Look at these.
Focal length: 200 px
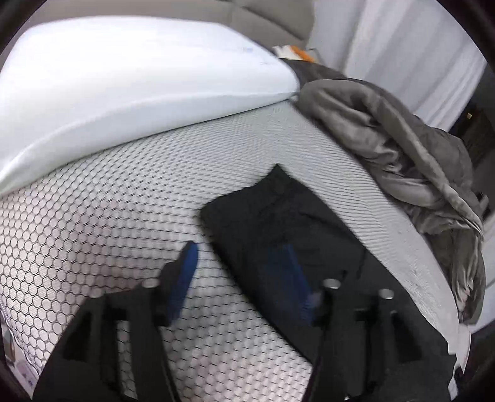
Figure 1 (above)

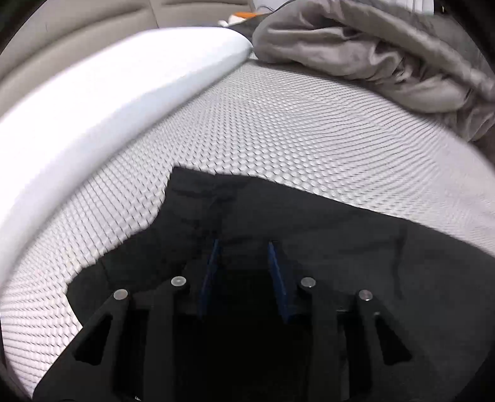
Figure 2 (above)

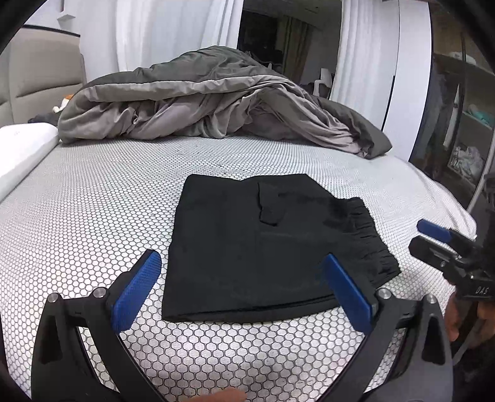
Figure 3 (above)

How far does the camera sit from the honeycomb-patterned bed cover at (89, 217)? Along the camera's viewing axis, the honeycomb-patterned bed cover at (89, 217) is 11.0 in out.
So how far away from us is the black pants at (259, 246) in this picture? From the lens, the black pants at (259, 246) is about 11.0 in away.
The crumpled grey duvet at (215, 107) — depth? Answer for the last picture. The distance from the camera to the crumpled grey duvet at (215, 107) is 25.8 in.
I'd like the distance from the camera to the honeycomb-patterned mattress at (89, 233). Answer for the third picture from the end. The distance between the lens and the honeycomb-patterned mattress at (89, 233) is 5.6 in.
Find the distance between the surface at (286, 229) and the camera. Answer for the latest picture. The camera sees the surface at (286, 229) at a depth of 12.4 in.
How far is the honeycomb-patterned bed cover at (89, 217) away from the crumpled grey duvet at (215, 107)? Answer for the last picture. The distance of the honeycomb-patterned bed cover at (89, 217) from the crumpled grey duvet at (215, 107) is about 22.2 in.
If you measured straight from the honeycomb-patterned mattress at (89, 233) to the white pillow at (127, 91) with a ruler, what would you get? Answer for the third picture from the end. The Euclidean distance from the honeycomb-patterned mattress at (89, 233) to the white pillow at (127, 91) measures 6.7 in.
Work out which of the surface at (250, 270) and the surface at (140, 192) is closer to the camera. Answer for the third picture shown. Between the surface at (250, 270) and the surface at (140, 192), the lens is nearest to the surface at (250, 270).
